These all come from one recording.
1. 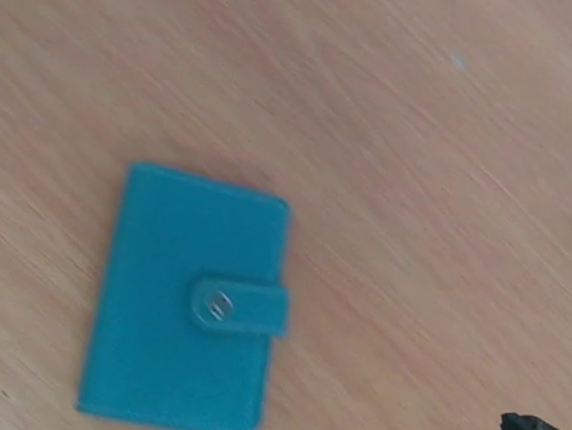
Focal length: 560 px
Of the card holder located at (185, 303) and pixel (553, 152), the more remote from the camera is pixel (553, 152).
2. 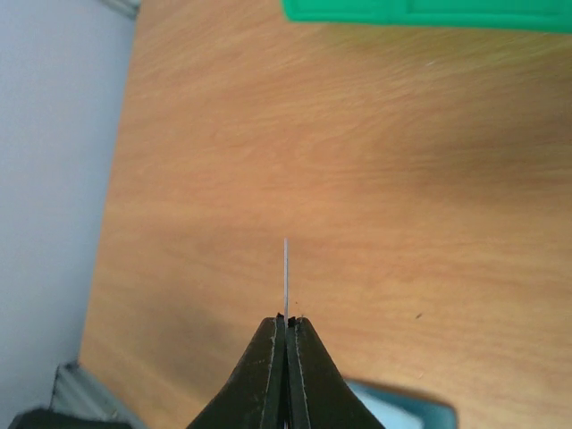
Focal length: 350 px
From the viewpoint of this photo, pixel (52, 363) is 64.9 cm away.
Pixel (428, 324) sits 23.4 cm from the camera.
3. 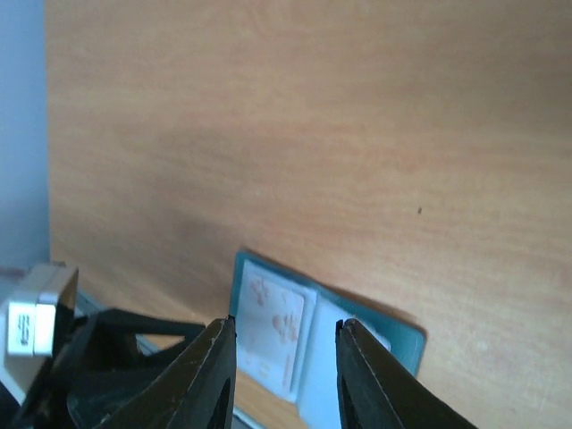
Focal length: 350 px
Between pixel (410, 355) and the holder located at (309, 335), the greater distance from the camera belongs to the holder located at (309, 335).
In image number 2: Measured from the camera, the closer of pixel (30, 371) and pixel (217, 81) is pixel (217, 81).
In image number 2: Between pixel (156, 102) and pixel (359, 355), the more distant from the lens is pixel (156, 102).
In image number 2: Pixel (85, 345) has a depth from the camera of 60.1 cm.
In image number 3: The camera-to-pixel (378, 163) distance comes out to 21.8 cm.
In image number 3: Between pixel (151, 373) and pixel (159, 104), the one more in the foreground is pixel (151, 373).
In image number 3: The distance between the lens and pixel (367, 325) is 22.7 cm.
